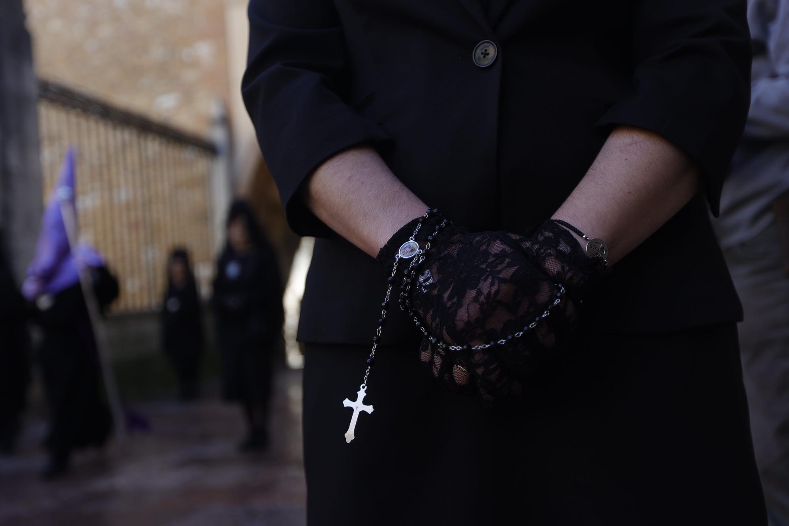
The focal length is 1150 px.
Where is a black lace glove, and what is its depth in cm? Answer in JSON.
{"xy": [494, 303], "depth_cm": 89.0}
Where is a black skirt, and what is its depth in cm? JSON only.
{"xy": [543, 447], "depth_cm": 98.2}
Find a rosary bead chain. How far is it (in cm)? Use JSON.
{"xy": [388, 295], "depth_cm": 97.9}
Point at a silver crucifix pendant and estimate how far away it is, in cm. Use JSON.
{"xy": [356, 410], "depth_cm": 100.9}
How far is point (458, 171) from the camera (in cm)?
101.2
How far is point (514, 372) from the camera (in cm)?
90.7
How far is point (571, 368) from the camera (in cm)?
99.1
